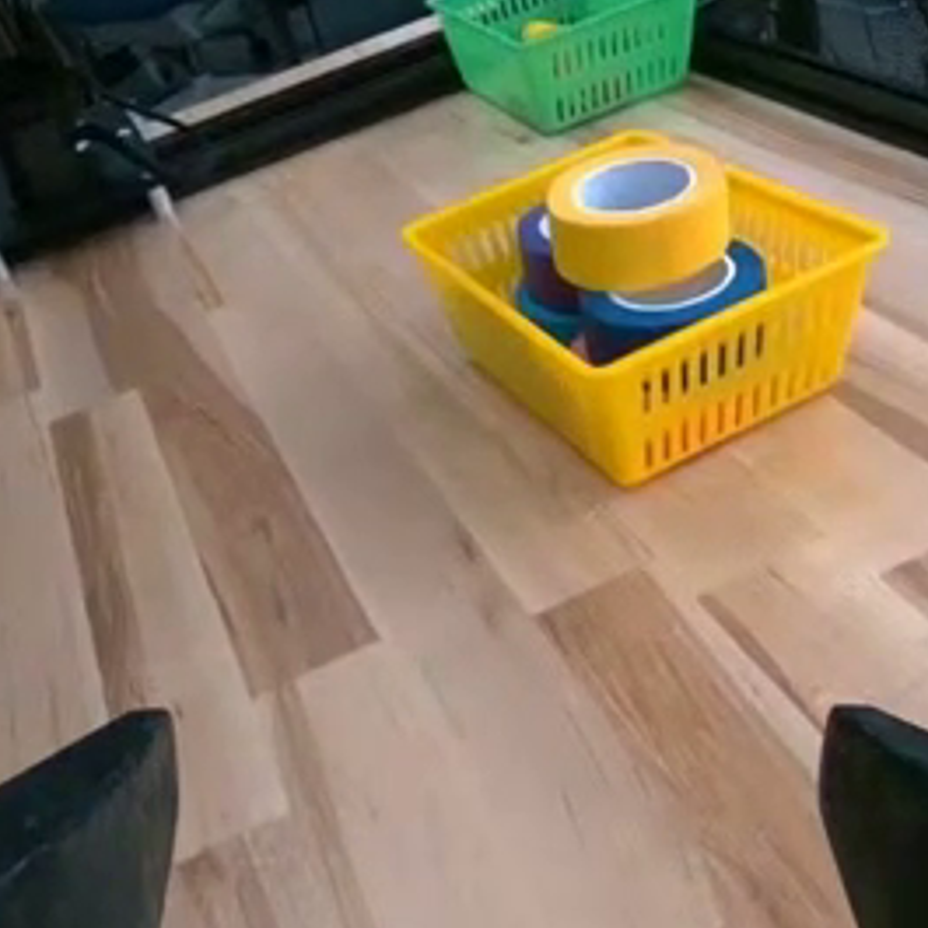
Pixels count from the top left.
Query: Could you tell me the width of the tape at pixel column 642, row 201? Round it. Tell me briefly.
Result: It's about 2 inches across.
Query: Which object, the tape at pixel column 642, row 201 or the green basket at pixel column 625, row 26, has more distance to the camera? Tell me briefly.
Result: The green basket, it's more distant.
